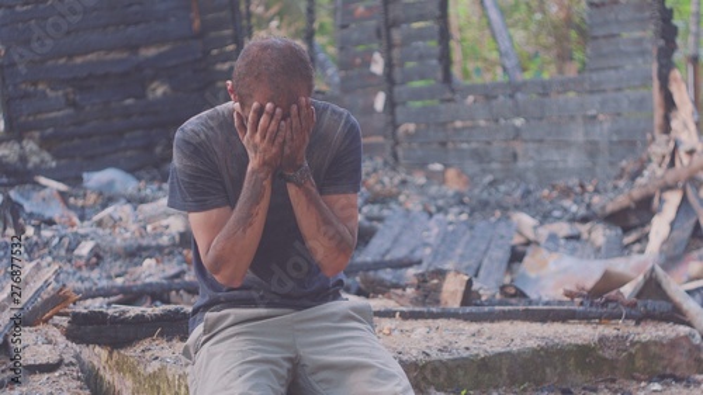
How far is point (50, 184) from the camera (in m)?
10.39
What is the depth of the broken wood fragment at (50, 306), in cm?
452.0
